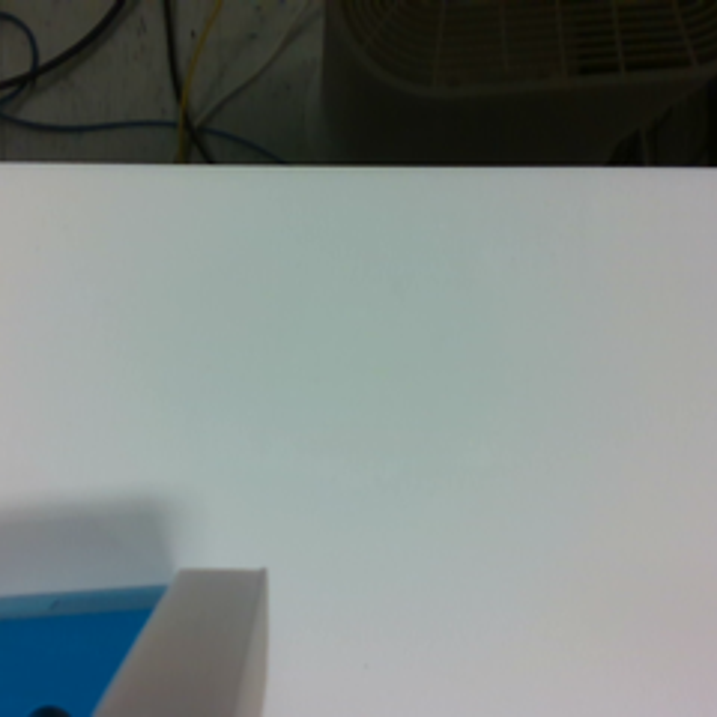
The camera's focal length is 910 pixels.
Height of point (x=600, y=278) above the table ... 0.00 meters
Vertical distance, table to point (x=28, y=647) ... 0.03 meters
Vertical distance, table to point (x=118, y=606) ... 0.02 meters
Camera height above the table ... 0.30 meters
